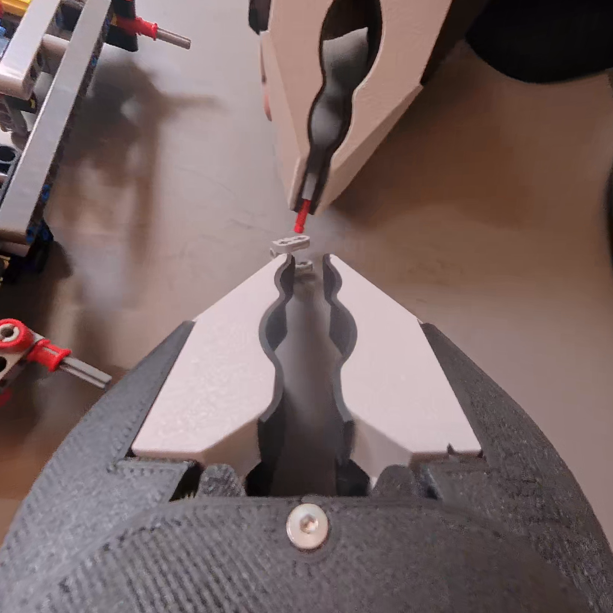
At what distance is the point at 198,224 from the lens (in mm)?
162

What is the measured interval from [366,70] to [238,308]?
106 millimetres

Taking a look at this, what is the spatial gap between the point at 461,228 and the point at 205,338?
0.155m

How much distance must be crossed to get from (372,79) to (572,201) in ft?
0.527

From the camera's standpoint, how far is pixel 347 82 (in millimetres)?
200

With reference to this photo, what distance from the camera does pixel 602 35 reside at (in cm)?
22.6

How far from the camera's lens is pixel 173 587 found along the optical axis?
0.046 metres

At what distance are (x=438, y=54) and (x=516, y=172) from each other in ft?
0.379

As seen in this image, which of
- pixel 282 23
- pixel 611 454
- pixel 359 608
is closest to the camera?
pixel 359 608

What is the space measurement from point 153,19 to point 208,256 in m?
0.149

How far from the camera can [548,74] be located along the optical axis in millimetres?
225

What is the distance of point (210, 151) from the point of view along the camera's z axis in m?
0.173

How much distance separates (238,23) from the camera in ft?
0.651

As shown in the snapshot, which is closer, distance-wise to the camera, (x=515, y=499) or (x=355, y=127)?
(x=515, y=499)

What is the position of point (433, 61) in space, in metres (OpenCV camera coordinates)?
(0.046, -0.090, 0.121)

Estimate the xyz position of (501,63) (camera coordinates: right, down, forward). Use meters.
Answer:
(0.130, -0.164, 0.222)

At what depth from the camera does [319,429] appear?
5.78 inches

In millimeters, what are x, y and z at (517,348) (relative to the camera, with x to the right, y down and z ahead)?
(105, 20, 172)

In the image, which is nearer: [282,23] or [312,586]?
[312,586]

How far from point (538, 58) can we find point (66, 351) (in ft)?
1.013

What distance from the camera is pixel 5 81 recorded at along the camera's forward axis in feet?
0.377

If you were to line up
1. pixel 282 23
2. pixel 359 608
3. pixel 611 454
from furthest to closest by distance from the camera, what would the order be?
pixel 611 454, pixel 282 23, pixel 359 608

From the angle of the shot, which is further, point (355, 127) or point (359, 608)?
point (355, 127)
